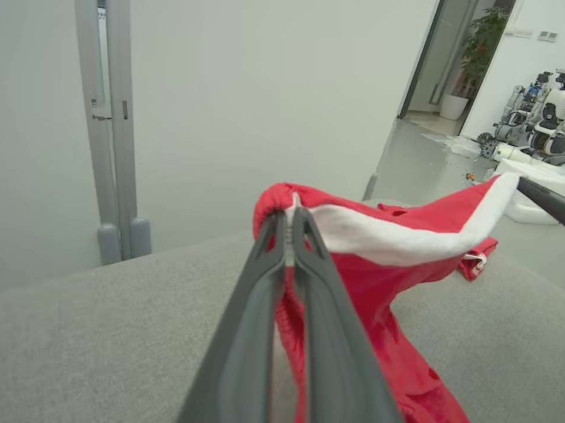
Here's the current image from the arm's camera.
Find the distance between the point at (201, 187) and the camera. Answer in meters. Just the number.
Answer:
0.729
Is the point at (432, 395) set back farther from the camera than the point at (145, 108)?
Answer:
No
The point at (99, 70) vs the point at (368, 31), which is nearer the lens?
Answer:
point at (99, 70)
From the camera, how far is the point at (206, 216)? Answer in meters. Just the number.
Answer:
0.785
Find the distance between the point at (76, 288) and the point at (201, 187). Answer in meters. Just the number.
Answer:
0.436
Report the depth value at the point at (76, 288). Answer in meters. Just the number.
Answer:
0.321
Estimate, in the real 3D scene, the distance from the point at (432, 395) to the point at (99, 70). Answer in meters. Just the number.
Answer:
0.653
